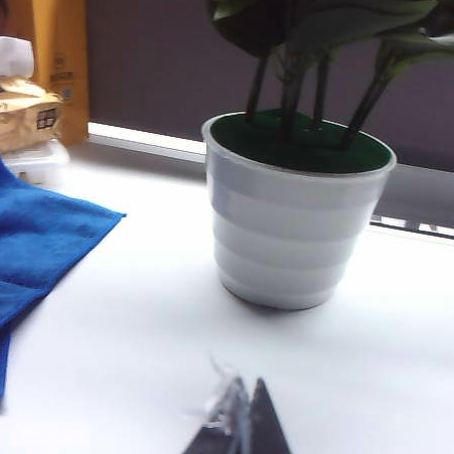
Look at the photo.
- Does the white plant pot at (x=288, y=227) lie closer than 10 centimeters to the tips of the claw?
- No.
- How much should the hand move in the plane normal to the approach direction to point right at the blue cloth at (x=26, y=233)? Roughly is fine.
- Left: 24 centimeters and down: 14 centimeters.
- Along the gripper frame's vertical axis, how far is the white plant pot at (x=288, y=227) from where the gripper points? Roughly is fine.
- Down: 9 centimeters.
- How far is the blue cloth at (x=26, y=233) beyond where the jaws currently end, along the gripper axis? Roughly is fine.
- 29 centimeters.
